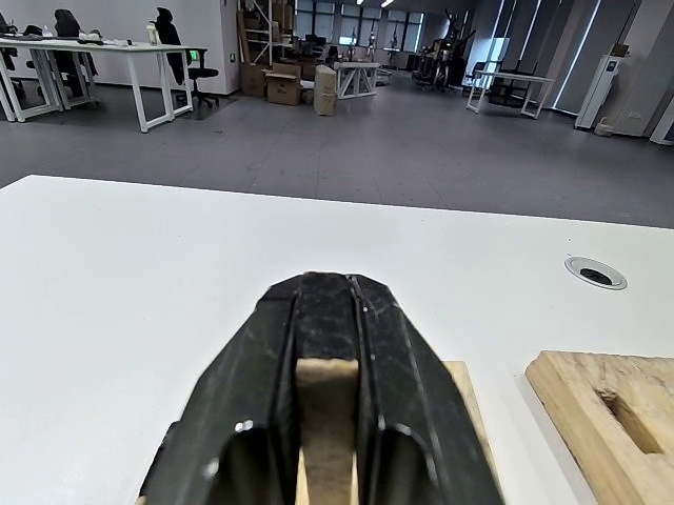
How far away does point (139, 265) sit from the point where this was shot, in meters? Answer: ~0.260 meters
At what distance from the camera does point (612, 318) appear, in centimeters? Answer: ~26.1 centimeters
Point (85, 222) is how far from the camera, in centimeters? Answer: ~30.2 centimeters
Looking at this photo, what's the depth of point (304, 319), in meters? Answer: ~0.068 meters
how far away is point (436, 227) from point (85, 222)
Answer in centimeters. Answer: ~35.0 centimeters
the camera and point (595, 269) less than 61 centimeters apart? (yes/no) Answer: yes
